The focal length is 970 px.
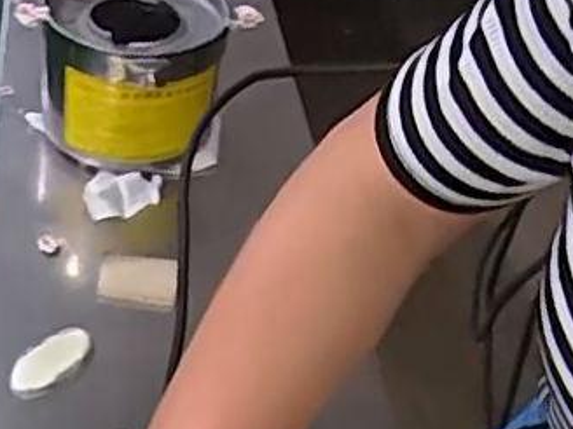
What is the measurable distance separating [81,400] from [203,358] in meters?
0.249

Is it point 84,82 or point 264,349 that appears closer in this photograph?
point 264,349

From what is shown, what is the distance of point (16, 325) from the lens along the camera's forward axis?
61.0 centimetres

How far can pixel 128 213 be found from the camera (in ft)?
2.320

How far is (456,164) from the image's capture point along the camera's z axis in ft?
1.116

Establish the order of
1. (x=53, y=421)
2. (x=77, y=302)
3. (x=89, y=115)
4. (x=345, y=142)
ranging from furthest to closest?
(x=89, y=115) > (x=77, y=302) > (x=53, y=421) > (x=345, y=142)

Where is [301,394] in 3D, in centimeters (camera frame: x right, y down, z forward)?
(0.5, 6.6, 36.1)

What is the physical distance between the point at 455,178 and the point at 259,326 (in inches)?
3.48

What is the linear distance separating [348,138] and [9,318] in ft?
1.043

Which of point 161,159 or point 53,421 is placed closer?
point 53,421

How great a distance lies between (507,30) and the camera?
0.314 metres

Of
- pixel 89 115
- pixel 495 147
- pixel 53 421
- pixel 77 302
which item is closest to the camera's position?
pixel 495 147

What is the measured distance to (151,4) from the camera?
2.503ft

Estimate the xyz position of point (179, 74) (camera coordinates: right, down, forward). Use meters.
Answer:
(-0.077, -0.101, 0.690)

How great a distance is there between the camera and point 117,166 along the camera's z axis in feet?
2.422

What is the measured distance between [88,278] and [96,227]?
0.152 feet

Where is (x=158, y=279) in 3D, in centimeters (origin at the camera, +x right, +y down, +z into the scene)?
(-8.8, 4.5, 66.4)

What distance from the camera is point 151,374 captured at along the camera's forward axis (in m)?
0.611

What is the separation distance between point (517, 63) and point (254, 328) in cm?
13.2

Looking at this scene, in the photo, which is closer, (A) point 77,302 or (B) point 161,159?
(A) point 77,302

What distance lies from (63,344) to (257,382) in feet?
0.932

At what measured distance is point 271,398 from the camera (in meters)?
0.356

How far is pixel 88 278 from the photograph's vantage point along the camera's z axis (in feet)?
2.155
